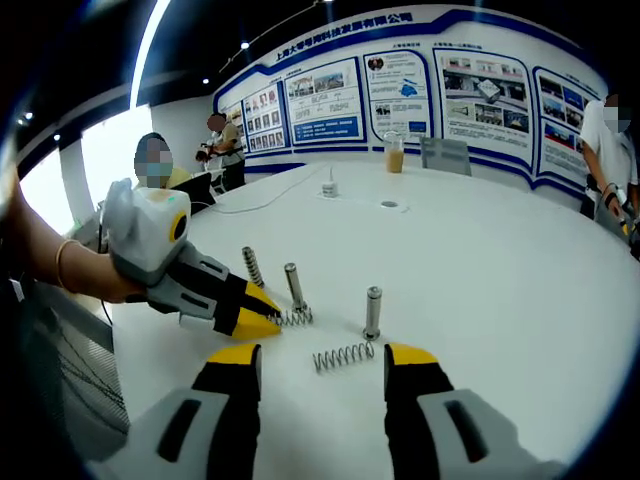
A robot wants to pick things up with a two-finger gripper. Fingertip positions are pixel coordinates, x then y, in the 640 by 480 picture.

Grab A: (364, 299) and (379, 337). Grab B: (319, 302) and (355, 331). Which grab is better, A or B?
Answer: A

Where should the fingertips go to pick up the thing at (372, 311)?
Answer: [[352, 302], [394, 329]]

